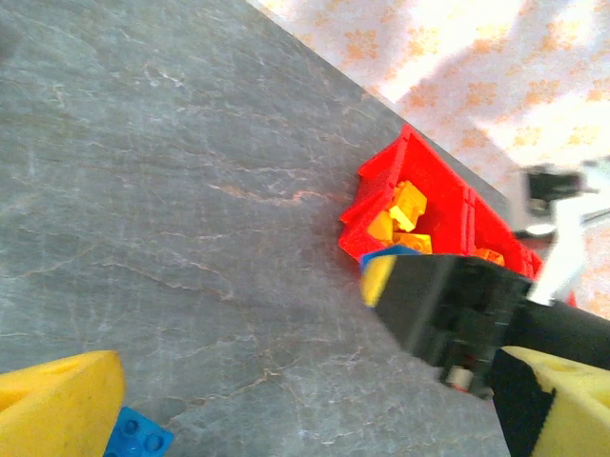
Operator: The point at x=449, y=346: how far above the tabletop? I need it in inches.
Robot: 6.0 inches.
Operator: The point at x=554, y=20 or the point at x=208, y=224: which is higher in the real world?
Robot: The point at x=554, y=20.
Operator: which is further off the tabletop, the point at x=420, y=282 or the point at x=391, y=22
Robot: The point at x=420, y=282.
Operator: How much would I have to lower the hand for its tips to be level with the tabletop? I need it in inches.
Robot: 7.4 inches.
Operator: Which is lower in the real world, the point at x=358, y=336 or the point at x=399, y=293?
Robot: The point at x=358, y=336.
